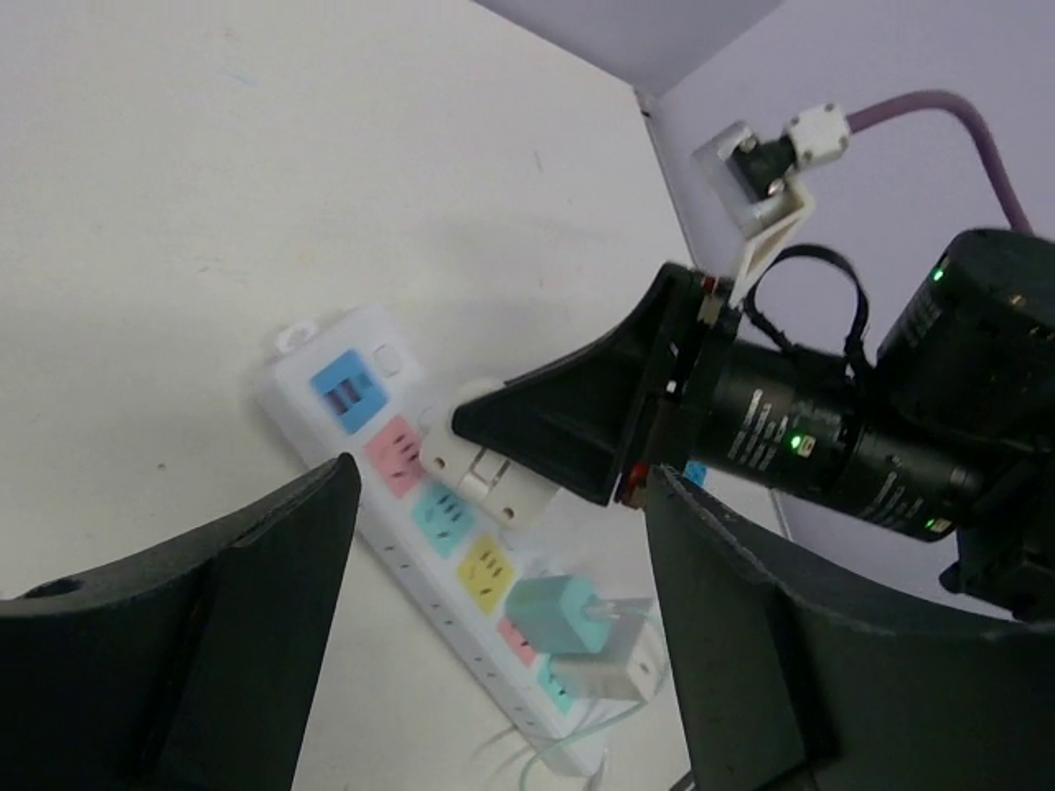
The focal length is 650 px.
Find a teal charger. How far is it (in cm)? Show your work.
Location: (544, 605)
Edges: (557, 577), (557, 653)
Size in pixels = 653 − 577 = 76 px
Physical size ≈ 4.4 cm
Distance from the camera = focal length × physical size / size in pixels = 650 × 4.4 / 76 = 37.6 cm
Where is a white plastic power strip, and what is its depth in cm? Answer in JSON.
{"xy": [346, 388], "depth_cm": 34.0}
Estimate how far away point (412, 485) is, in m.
0.35
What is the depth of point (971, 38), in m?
0.62
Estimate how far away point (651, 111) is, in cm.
82.4
